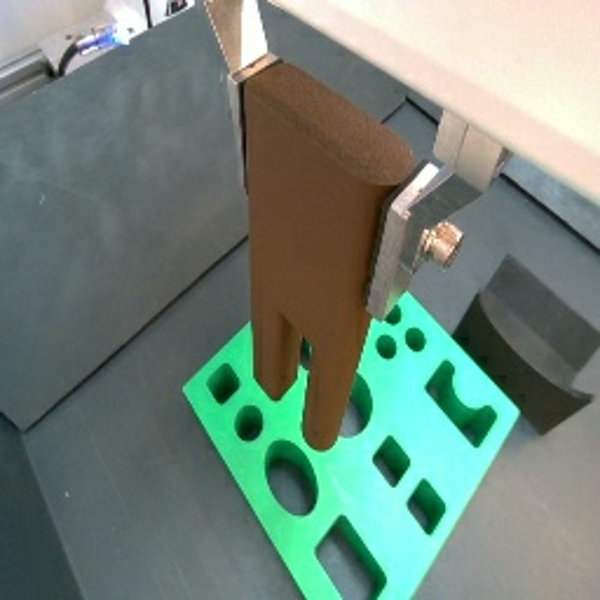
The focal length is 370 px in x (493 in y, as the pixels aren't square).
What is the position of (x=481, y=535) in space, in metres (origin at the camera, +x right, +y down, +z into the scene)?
(0.180, 0.167, 0.348)

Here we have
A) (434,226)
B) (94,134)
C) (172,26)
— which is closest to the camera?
(434,226)

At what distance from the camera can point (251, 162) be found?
0.497 feet

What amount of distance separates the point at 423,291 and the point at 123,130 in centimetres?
38.0

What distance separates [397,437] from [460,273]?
0.728 ft

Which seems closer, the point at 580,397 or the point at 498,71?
the point at 498,71

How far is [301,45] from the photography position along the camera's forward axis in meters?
0.517

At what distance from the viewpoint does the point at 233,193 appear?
1.556 feet

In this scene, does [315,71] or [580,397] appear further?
[315,71]

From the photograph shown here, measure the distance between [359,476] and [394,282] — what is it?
0.749 ft

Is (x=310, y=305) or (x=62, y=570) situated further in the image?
(x=62, y=570)

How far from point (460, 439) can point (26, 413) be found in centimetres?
43.3

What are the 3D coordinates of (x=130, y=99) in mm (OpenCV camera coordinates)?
(-179, -167, 400)

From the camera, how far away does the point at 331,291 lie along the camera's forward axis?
14.9cm

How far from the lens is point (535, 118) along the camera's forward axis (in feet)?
0.210

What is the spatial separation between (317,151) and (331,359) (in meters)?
0.078

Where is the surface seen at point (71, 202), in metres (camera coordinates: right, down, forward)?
(-0.232, -0.079, 0.382)

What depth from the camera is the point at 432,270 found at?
18.75 inches

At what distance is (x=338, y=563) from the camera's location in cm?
33.6

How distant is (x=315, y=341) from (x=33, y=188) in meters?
0.343

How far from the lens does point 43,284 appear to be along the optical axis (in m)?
0.375

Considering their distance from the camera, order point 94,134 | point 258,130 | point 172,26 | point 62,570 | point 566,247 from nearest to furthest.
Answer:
point 258,130 → point 62,570 → point 94,134 → point 172,26 → point 566,247

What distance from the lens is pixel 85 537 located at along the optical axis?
1.127 feet
